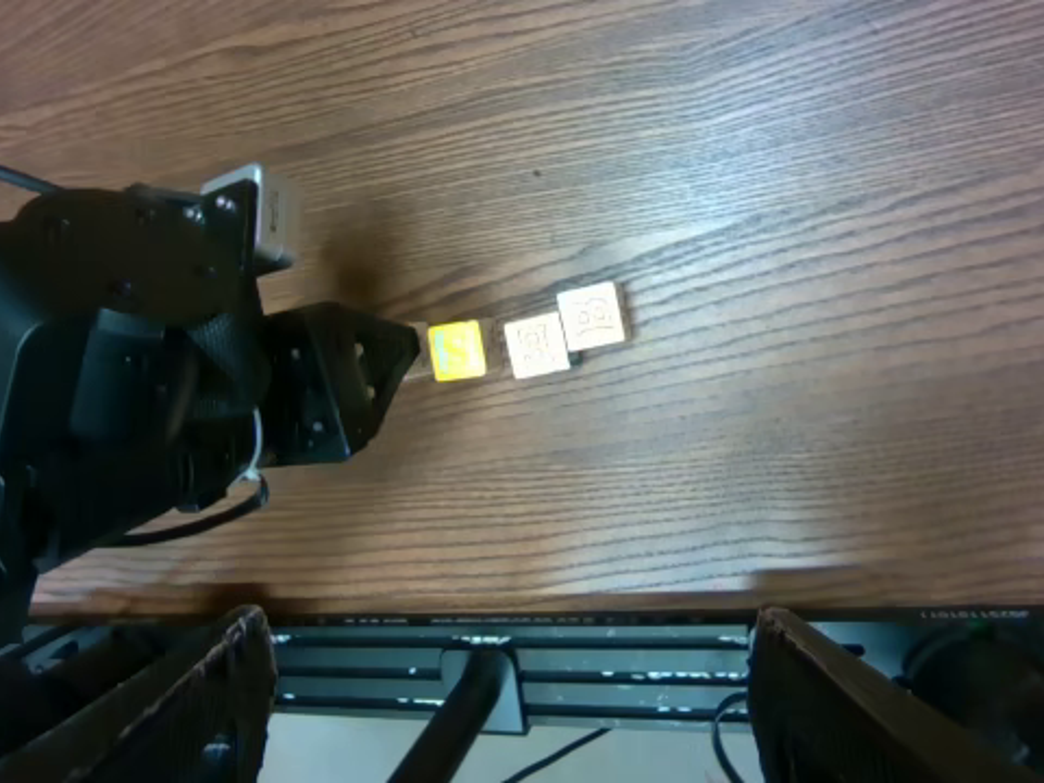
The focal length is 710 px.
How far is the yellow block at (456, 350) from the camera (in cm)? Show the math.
Real span ≈ 3.0 cm
Edges: (453, 323), (461, 378)
Apparent span = √((461 − 453)² + (378 − 323)²) = 56 px
Distance = focal length × real span / apparent span = 710 × 3.0 / 56 = 38.0 cm
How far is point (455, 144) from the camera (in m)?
0.40
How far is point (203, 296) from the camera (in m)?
0.20
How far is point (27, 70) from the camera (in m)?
0.48
